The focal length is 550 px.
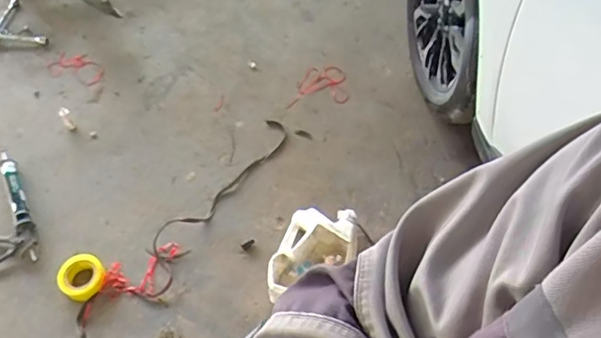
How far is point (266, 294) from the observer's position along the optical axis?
143.2 cm

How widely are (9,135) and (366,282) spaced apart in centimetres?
171.8

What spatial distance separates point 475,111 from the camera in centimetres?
152.4

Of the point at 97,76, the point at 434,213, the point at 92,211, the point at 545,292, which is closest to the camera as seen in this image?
the point at 545,292

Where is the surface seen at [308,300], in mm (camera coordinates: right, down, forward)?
(5, 83, 344)

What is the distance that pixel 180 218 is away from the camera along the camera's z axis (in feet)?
5.115

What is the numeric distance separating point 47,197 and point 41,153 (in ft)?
0.525

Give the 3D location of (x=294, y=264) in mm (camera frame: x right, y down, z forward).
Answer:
(-17, 258, 1481)

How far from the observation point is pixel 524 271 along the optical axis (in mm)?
250

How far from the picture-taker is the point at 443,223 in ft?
1.042

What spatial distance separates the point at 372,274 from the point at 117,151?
5.013 ft

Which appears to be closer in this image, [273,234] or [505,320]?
[505,320]

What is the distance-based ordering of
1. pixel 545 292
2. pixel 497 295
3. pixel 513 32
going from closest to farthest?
pixel 545 292 → pixel 497 295 → pixel 513 32

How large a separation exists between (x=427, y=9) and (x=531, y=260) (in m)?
1.684

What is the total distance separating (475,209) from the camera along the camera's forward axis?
1.001 ft

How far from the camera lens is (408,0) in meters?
1.802

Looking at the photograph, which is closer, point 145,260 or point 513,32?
point 513,32

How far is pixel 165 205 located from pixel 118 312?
1.068ft

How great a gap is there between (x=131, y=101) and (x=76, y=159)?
269mm

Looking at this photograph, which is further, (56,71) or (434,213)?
(56,71)

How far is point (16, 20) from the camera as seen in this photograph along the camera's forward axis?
205.8 centimetres

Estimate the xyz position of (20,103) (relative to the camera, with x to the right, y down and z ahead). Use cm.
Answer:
(-94.5, -22.0, 184.5)

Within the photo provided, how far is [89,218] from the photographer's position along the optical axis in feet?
5.186
